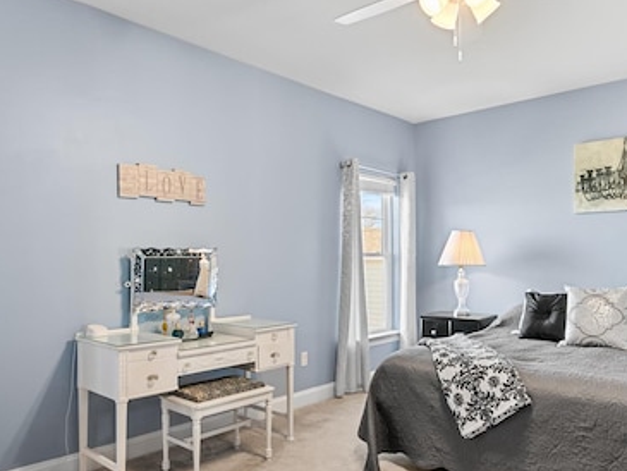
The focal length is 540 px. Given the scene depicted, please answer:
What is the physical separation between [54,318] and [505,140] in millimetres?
3887

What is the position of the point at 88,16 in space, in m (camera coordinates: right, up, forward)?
(-1.25, 1.22, 3.17)

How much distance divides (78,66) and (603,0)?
2.91m

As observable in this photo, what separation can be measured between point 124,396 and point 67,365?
517 millimetres

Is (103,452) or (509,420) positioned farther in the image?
(103,452)

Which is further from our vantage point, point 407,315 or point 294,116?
point 407,315

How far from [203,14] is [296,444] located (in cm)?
266

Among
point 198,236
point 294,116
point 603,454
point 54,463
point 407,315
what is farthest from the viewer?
point 407,315

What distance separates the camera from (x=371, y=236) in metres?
5.25

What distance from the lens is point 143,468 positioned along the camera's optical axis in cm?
310

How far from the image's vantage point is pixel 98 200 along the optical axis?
3.18 m

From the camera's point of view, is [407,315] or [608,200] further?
[407,315]

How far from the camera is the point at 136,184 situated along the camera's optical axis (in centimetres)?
333

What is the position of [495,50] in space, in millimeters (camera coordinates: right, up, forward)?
(1241, 1245, 3638)

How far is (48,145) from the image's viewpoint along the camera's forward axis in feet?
9.83

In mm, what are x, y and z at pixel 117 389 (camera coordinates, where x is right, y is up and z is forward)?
(-957, -762, 2715)

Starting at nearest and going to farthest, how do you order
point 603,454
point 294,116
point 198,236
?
1. point 603,454
2. point 198,236
3. point 294,116

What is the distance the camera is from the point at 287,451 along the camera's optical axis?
3298mm

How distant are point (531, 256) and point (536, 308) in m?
1.06

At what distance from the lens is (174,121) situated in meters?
3.56

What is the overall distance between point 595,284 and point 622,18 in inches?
82.1

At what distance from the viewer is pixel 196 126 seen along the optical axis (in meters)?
3.68

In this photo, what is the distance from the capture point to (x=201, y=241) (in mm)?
3674
